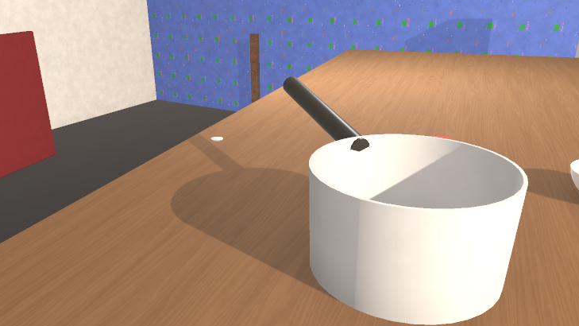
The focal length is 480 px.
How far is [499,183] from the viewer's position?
1.385 ft

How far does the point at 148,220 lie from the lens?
1.660 feet

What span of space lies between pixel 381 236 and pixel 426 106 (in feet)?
2.240

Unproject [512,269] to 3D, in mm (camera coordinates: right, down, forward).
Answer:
(195, 93, 428)

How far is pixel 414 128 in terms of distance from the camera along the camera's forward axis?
82.9cm

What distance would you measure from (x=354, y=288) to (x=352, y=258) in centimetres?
2.5

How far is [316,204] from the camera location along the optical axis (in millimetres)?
382

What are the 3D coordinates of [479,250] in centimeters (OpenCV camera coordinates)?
(13.2, 6.1, 33.9)

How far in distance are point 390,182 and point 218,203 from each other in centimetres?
19.4

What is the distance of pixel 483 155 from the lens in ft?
1.435

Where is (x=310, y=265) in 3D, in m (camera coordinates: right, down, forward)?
(0.019, 0.091, 0.423)

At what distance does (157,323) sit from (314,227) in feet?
0.471

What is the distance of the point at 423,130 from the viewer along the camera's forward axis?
81.6 centimetres

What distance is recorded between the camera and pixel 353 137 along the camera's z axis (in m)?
0.470

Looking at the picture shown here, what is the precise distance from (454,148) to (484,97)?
650 mm

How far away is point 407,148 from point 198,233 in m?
0.225

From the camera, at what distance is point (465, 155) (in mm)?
453

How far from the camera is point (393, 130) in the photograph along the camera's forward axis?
32.28 inches
